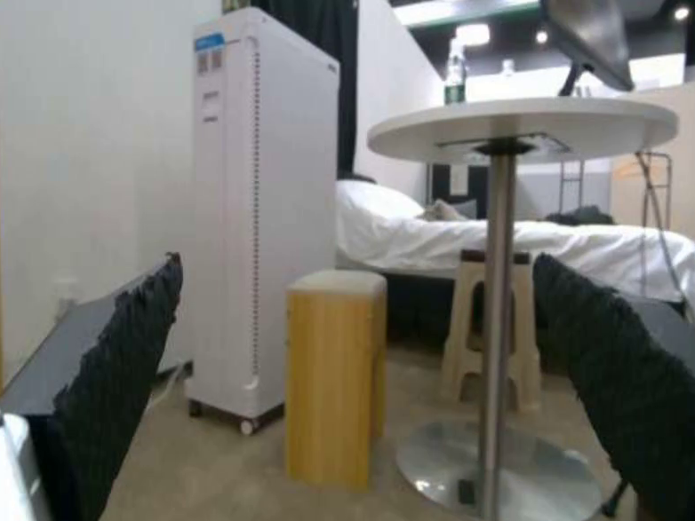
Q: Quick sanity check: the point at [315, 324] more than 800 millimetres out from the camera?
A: Yes
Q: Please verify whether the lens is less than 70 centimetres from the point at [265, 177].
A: No
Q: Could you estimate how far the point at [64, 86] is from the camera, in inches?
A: 52.6 inches
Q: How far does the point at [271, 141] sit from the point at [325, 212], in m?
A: 0.378 metres
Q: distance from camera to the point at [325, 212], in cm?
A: 167.3 centimetres
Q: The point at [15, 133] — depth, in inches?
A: 47.8 inches
